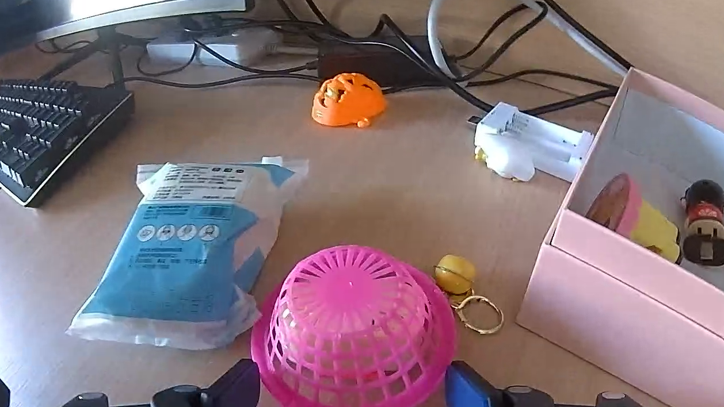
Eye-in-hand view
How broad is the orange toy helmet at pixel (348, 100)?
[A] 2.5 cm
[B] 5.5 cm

B

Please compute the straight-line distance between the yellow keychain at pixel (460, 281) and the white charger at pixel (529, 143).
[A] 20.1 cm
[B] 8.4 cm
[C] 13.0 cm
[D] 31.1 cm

C

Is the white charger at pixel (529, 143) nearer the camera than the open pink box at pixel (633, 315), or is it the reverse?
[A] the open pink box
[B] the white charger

A

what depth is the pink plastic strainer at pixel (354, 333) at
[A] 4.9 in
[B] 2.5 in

A

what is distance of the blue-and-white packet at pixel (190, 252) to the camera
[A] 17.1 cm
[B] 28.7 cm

A

